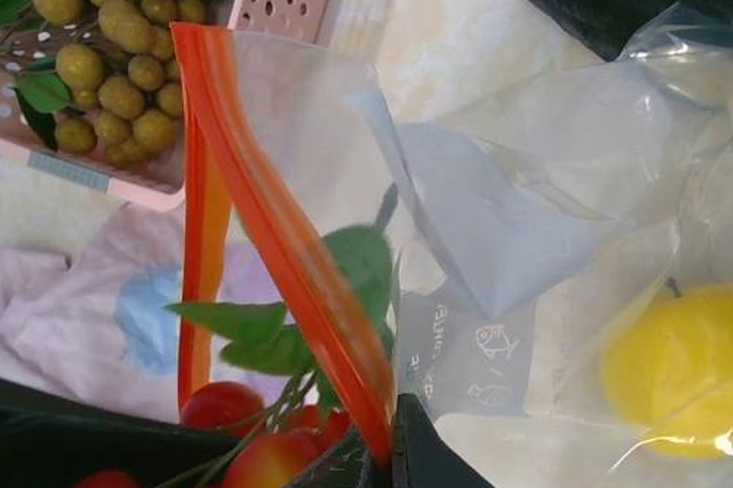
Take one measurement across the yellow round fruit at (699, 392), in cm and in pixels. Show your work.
Physical size ≈ 7.4 cm
Edges: (699, 287), (699, 458)
Apparent size = 458 - 287 = 171 px
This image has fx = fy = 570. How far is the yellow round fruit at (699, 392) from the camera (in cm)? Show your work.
Depth = focal length * physical size / apparent size = 570 * 7.4 / 171 = 24.7 cm
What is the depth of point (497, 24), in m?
0.339
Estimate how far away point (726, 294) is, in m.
0.244
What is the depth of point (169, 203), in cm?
32.5
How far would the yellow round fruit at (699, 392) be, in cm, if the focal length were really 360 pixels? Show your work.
Depth = focal length * physical size / apparent size = 360 * 7.4 / 171 = 15.6 cm
